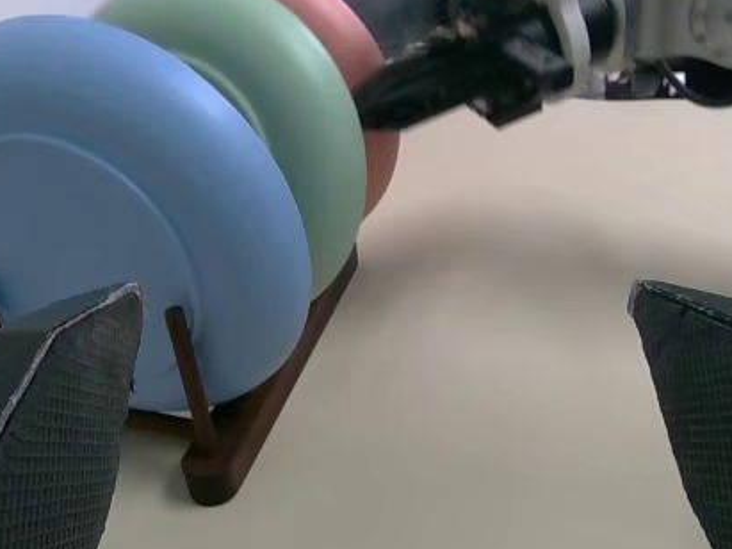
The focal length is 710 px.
Please report the distance between the lens and the spot at pixel (239, 22).
1: 54.5cm 2: 29.3cm
2: 29.3cm
Give me the range from the camera to the spot at pixel (561, 52).
1: 24.3cm 2: 34.6cm
2: 34.6cm
What's the camera's distance to the spot at pixel (13, 65)?
1: 23.9cm 2: 101.9cm 3: 49.4cm
1: 23.9cm
Looking at this photo, is the spot at pixel (378, 123) or the spot at pixel (116, 348) farther from where the picture was taken?
1: the spot at pixel (116, 348) 2: the spot at pixel (378, 123)
2: the spot at pixel (378, 123)
How long would a straight line from the spot at pixel (95, 139) to the spot at pixel (378, 123) be?
1: 15.7cm 2: 30.0cm 3: 8.2cm 4: 57.6cm
1: 15.7cm
